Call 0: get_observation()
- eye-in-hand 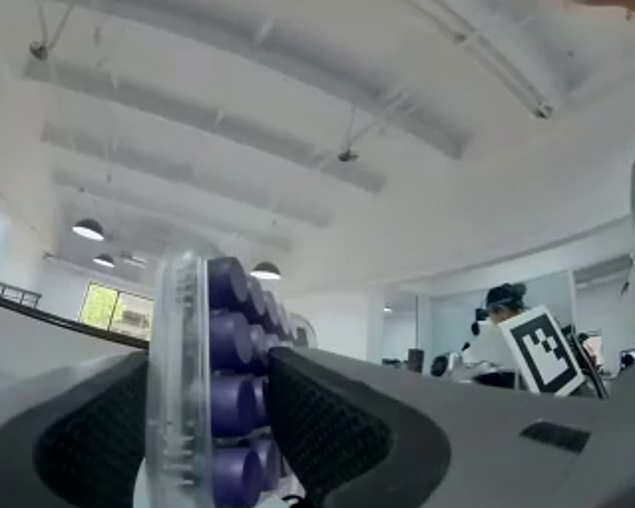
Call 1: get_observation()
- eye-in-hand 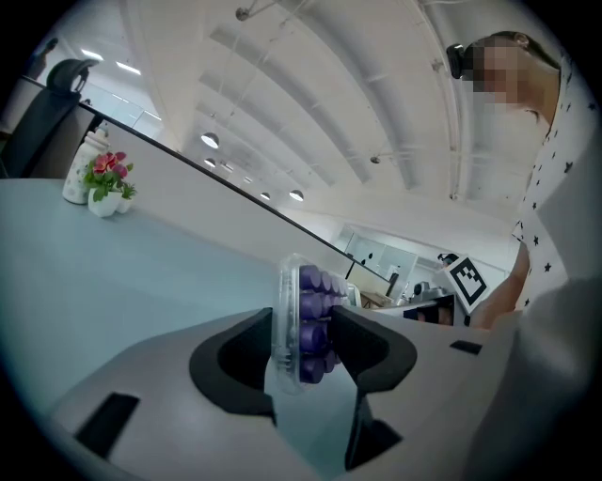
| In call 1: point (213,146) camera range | 2.81 m. |
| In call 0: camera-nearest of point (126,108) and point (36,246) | Point (126,108). |
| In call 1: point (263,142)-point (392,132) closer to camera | Point (392,132). |
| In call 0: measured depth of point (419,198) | 4.36 m. |
